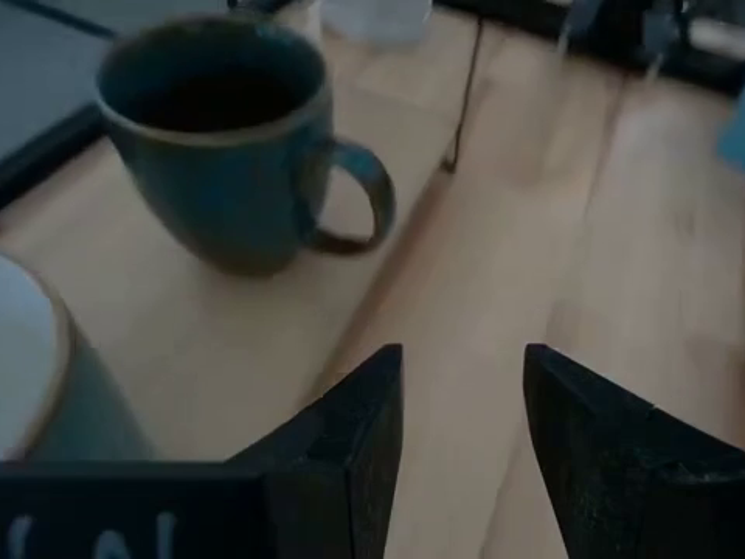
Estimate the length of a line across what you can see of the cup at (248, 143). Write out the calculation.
Actual size ≈ 9.4 cm
Opposite edges: (146, 201), (331, 98)
Size in the image = √((331 − 146)² + (201 − 98)²) = 212 px
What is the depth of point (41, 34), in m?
2.009
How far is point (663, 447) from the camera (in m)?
0.063
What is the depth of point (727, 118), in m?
0.552
